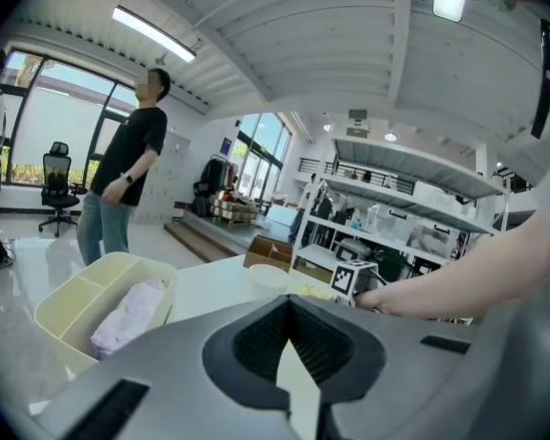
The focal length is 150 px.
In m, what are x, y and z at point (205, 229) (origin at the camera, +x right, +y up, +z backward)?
(-1.321, -0.184, -2.721)

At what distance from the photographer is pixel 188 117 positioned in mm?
2773

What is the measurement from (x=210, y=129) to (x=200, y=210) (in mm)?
2061

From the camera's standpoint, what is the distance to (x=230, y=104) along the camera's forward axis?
2.691 m

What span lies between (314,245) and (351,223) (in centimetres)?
55.2

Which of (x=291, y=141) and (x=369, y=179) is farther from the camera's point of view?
(x=291, y=141)

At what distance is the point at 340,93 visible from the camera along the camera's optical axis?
5.456ft

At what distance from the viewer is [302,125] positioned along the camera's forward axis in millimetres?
6116

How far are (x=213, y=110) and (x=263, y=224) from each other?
313.1cm

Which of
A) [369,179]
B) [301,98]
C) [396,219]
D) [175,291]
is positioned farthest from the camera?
[301,98]

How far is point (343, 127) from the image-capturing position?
5.197m

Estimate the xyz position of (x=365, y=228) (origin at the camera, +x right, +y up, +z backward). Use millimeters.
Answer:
(906, -88, -1353)

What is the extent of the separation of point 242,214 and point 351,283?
10.886 feet

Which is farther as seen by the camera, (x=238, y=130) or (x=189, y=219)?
(x=238, y=130)

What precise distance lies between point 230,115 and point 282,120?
160.22 inches

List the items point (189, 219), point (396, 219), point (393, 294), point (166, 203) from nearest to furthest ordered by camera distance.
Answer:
point (393, 294), point (396, 219), point (166, 203), point (189, 219)

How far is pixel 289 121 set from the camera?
609.4 centimetres

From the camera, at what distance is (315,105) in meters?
1.876

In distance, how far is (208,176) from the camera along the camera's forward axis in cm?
346.6

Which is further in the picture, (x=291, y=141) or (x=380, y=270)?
(x=291, y=141)

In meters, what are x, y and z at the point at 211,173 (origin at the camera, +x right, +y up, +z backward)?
(-1.561, 1.144, -3.470)

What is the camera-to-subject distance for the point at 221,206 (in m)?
3.182

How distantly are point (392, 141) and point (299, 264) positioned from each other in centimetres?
726.4
